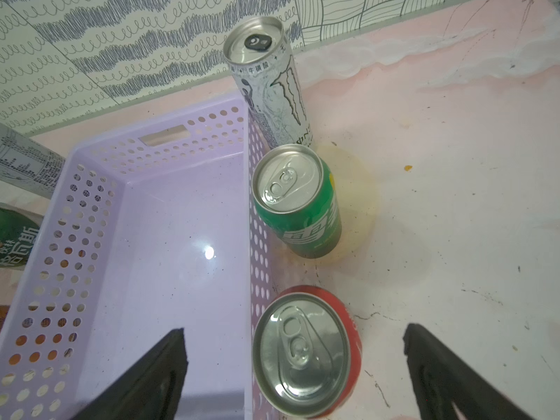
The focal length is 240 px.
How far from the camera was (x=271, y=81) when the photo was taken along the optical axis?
0.198 m

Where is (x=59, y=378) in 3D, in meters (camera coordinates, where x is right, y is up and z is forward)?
(-0.238, -0.171, 0.273)

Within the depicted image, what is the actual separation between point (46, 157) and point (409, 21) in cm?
54.9

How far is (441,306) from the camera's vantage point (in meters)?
0.207

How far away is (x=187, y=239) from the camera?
317mm

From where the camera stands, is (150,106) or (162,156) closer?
(162,156)

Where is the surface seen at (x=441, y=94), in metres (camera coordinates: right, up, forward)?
(0.207, 0.138, 0.286)

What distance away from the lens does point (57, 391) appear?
0.888ft

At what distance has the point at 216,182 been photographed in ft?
1.116

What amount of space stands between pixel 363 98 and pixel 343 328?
0.295m

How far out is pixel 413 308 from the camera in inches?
8.40

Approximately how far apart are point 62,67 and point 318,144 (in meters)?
0.503

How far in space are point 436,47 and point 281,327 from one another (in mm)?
398

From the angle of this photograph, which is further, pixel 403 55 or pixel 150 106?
pixel 150 106

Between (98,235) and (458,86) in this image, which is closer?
(458,86)

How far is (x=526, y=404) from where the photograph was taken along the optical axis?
169mm

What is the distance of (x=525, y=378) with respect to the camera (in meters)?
0.174
